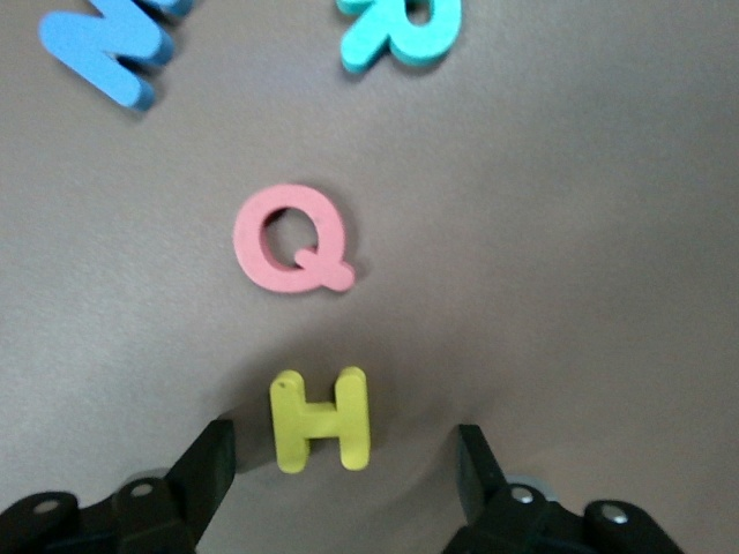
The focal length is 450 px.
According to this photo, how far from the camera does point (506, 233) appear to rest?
0.448ft

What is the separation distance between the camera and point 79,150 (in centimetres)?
13.4

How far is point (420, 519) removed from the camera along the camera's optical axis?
0.152m

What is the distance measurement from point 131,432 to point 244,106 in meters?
0.111

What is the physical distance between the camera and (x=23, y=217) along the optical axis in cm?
13.7

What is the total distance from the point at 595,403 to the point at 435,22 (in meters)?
0.125

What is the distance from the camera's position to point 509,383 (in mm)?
144

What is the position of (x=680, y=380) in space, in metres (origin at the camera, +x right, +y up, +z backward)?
(0.099, -0.032, -0.143)

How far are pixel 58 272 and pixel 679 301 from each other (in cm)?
19.6

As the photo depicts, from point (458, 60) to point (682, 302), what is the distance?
0.102 meters

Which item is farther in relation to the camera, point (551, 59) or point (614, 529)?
point (551, 59)

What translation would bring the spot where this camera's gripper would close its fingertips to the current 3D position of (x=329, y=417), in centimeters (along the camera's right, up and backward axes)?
(-0.3, 2.0, 2.5)

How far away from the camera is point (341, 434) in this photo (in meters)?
0.140

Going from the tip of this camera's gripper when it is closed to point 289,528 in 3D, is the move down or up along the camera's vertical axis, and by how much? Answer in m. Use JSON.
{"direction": "down", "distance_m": 0.022}

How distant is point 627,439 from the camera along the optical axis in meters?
0.146

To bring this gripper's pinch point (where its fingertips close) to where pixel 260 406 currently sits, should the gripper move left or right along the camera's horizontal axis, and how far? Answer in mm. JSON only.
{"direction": "left", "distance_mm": 27}

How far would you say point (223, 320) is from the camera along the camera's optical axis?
0.142 meters

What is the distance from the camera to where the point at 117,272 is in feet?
0.458

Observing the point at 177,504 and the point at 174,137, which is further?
the point at 174,137

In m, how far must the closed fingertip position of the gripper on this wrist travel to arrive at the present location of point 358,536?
0.028

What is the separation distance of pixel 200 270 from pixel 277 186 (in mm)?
37

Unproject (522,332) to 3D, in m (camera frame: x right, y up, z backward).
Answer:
(0.047, -0.016, -0.141)

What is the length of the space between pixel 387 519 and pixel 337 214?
104mm

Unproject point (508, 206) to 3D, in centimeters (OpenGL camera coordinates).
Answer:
(4.1, 2.3, -13.5)
